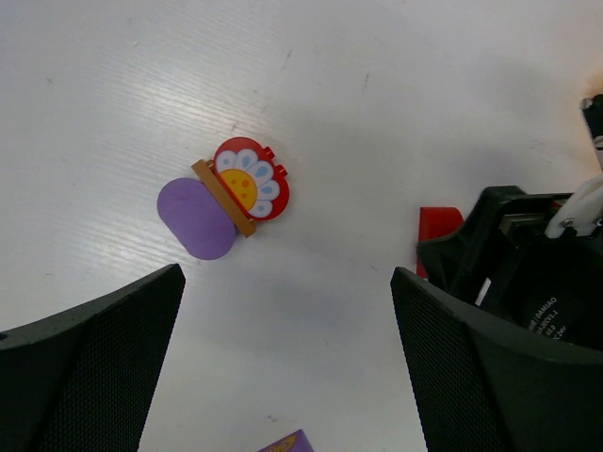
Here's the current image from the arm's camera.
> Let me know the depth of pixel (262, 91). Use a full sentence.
The depth of pixel (262, 91) is 28.3 centimeters.
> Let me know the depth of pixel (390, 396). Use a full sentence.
The depth of pixel (390, 396) is 33.9 centimeters.
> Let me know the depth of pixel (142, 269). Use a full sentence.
The depth of pixel (142, 269) is 29.0 centimeters.
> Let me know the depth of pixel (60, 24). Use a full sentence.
The depth of pixel (60, 24) is 25.6 centimeters.
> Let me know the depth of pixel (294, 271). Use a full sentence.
The depth of pixel (294, 271) is 30.8 centimeters.
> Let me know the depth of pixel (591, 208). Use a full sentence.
The depth of pixel (591, 208) is 17.6 centimeters.
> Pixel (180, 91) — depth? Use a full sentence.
Seen from the camera, pixel (180, 91) lies at a depth of 27.4 centimeters.
